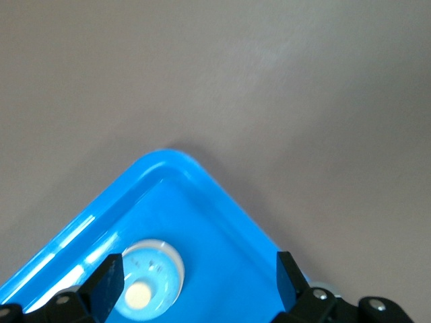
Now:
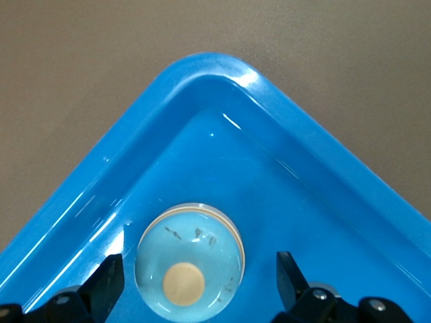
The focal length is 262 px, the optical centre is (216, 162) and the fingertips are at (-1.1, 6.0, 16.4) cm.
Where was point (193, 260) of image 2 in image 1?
[146, 281]
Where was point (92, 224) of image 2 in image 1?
[84, 250]
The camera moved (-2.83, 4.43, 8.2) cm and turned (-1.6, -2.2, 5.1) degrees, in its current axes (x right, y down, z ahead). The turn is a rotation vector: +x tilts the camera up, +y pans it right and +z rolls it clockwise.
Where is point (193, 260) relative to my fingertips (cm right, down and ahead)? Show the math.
In image 1: (146, 281)
Lens distortion: small, but the parallax is too slight for a reliable depth
Depth by eye ≈ 12.8 cm
Right of the camera = (x - centre x) * depth / focal length = (193 - 216) * 12.8 / 262 = -1.1 cm
Down from the camera = (y - centre y) * depth / focal length = (260 - 162) * 12.8 / 262 = 4.8 cm
Offset = (right, down, depth) - fingertips = (-1.1, 4.8, 12.8) - (-1.1, 6.0, 16.4) = (0.0, -1.2, -3.6) cm
Would closing now pinch that exact spot? maybe
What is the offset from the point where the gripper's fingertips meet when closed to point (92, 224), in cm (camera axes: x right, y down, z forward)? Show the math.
In image 1: (84, 250)
Lens distortion: small
Corrected for the turn = (84, 250) rotated by (1.6, 2.2, -5.1) degrees = (105, 251)
Parallax in y = 251 - 224 = 27 px
Pixels from centre = 251 - 162 = 89 px
Depth = (focal length * move down - pixels from centre * move ahead) / parallax = (262 * 4.43 - 89 * 8.2) / 27 = (1160.66 - 729.8) / 27 = 430.86 / 27 = 16.0 cm
Right of the camera = (x - centre x) * depth / focal length = (92 - 216) * 16.0 / 262 = -7.6 cm
Down from the camera = (y - centre y) * depth / focal length = (224 - 162) * 16.0 / 262 = 3.8 cm
Offset = (right, down, depth) - fingertips = (-7.6, 3.8, 16.0) - (-1.1, 6.0, 16.4) = (-6.5, -2.2, -0.4) cm
Would closing now pinch that exact spot? no
